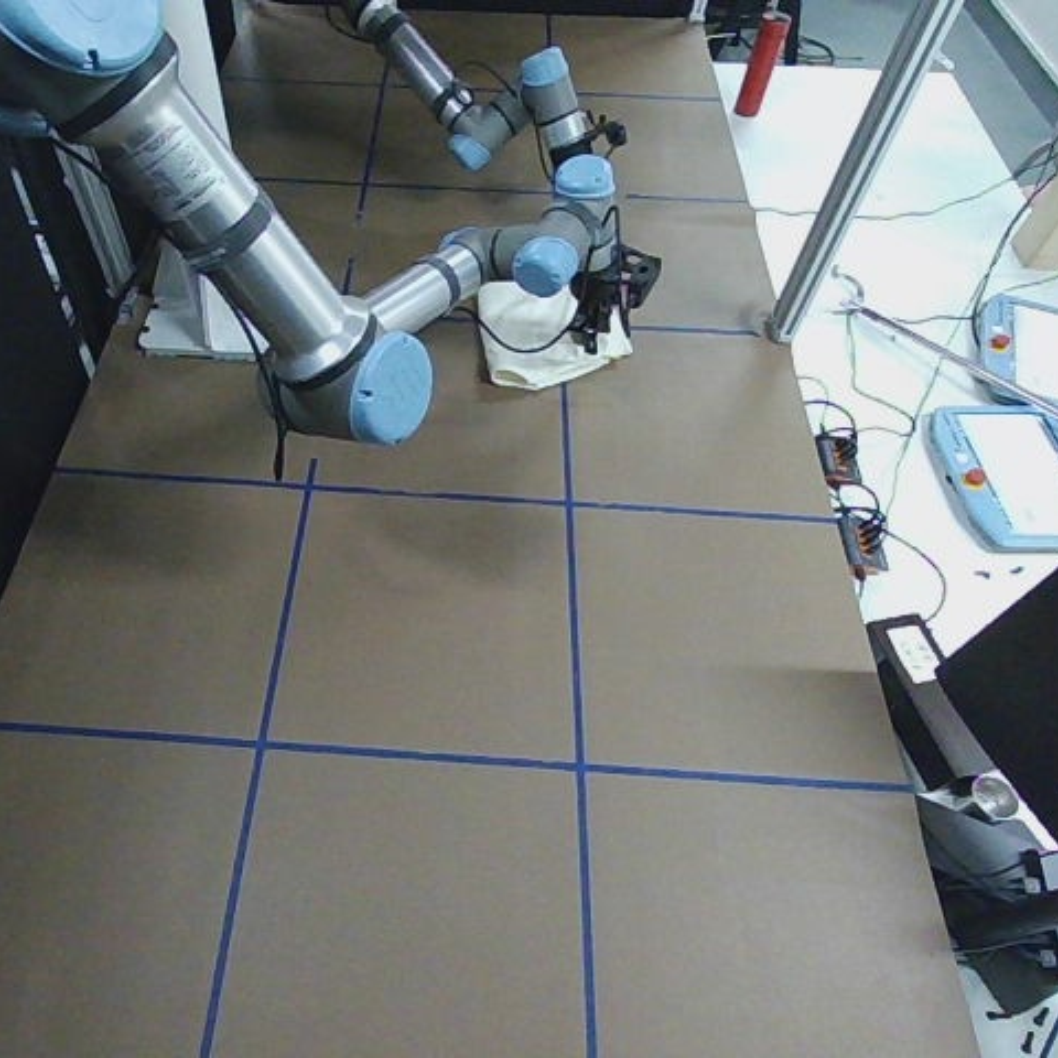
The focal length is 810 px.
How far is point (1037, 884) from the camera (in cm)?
97.4
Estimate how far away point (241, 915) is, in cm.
90.8
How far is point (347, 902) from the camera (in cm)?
91.6
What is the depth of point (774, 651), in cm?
109.2
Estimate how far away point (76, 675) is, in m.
1.070
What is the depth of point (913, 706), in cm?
109.1
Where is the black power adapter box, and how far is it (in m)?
(940, 746), 1.067 m
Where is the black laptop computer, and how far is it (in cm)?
(1039, 691), 87.6 cm
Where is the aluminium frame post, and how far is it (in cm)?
(924, 38), 101.9 cm
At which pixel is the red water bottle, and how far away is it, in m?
(763, 60), 1.950 m
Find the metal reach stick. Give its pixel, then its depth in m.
(966, 360), 1.530 m
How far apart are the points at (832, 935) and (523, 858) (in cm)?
34.4
